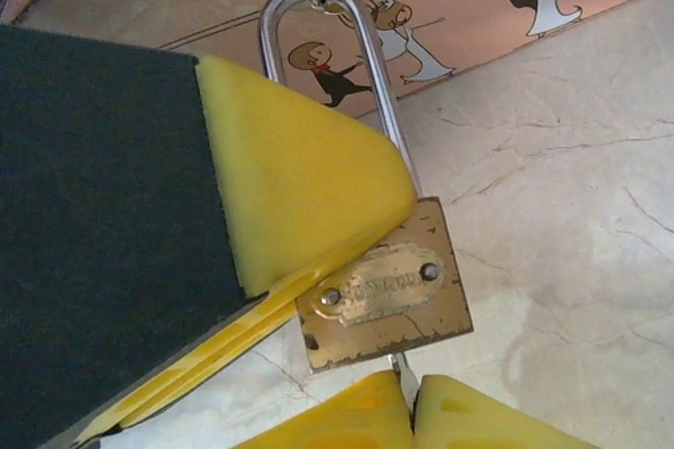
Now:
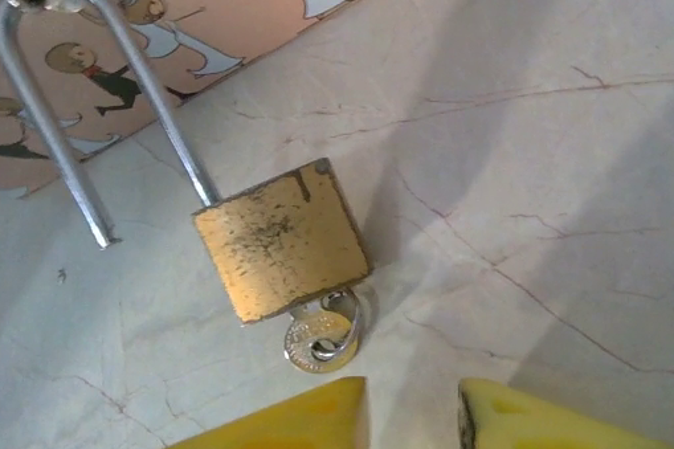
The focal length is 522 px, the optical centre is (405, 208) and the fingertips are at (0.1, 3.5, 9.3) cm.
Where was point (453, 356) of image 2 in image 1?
out of view
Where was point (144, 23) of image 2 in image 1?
[387, 28]
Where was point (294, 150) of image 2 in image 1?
[505, 158]
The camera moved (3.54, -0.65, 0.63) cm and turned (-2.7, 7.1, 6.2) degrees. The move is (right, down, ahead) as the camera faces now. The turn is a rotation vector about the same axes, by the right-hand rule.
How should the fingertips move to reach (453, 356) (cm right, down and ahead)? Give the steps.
In image 1: out of view, so can't triangulate
Depth by eye: about 10.1 cm
Right of the camera = (x - centre x) * depth / focal length = (453 - 405) * 10.1 / 522 = 0.9 cm
Down from the camera = (y - centre y) * depth / focal length = (356 - 208) * 10.1 / 522 = 2.9 cm
From the fingertips = (right, down, depth) - fingertips = (0.9, 2.9, 10.1) - (0.1, 3.5, 9.3) = (0.8, -0.6, 0.8) cm
Between the fingers? maybe
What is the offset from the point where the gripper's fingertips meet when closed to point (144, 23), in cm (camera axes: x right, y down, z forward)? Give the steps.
In image 1: (387, 28)
Lens distortion: small
Without the rotation = (387, 28) rotated by (2.7, -7.1, -6.2) degrees = (299, 4)
Disparity in x = 299 - 144 = 155 px
Pixels from centre = 299 - 405 = -106 px
Depth = (focal length * move right - pixels from centre * move ahead) / disparity = (522 * 3.54 - (-106) * 0.63) / 155 = (1847.88 - (-66.78)) / 155 = 1914.66 / 155 = 12.4 cm
Right of the camera = (x - centre x) * depth / focal length = (144 - 405) * 12.4 / 522 = -6.2 cm
Down from the camera = (y - centre y) * depth / focal length = (23 - 208) * 12.4 / 522 = -4.4 cm
From the fingertips = (right, down, depth) - fingertips = (-6.2, -4.4, 12.4) - (0.1, 3.5, 9.3) = (-6.3, -7.9, 3.1) cm
Between the fingers? no
